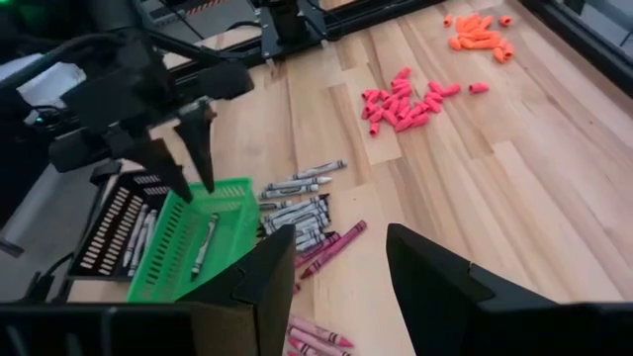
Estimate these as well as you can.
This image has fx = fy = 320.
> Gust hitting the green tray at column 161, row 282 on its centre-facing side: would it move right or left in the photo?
left
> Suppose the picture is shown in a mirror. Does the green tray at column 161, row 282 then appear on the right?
yes
